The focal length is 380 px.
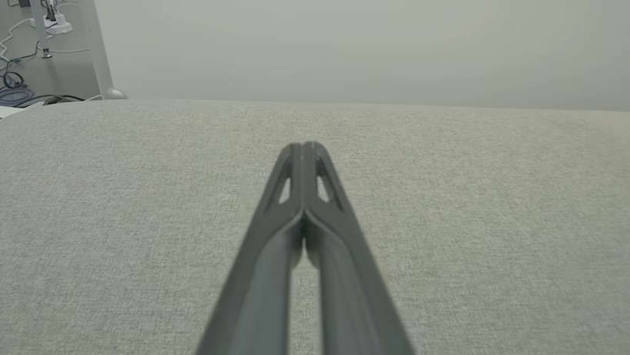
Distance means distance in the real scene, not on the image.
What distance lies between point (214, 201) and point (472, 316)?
0.196m

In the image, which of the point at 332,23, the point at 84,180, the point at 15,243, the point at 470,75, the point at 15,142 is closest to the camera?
the point at 15,243

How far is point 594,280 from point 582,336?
49 millimetres

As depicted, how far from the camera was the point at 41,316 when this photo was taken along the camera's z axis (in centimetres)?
22.3

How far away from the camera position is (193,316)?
0.760ft

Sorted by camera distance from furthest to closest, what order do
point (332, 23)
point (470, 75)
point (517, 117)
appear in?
point (470, 75), point (332, 23), point (517, 117)

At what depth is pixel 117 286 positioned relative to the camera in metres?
0.241

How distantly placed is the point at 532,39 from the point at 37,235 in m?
0.737

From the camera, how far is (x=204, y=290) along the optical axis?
244mm

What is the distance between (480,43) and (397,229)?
19.21 inches

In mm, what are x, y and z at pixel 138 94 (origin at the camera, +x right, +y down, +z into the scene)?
(-343, -161, 691)

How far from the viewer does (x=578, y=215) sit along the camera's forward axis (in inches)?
12.63

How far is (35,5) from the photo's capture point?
1.225 meters

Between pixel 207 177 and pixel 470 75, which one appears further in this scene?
pixel 470 75

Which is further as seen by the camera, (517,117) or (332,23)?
(332,23)

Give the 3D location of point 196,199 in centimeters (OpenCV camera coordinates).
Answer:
(-9.6, 1.8, 30.2)

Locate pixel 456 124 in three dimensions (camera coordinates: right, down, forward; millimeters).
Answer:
(163, -62, 437)

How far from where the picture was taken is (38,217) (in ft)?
0.914

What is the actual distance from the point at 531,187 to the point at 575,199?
1.43 inches

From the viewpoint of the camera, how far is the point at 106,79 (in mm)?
672

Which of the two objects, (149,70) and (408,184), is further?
(149,70)

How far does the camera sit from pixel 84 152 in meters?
0.345

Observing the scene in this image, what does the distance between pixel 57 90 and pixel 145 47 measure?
766 millimetres
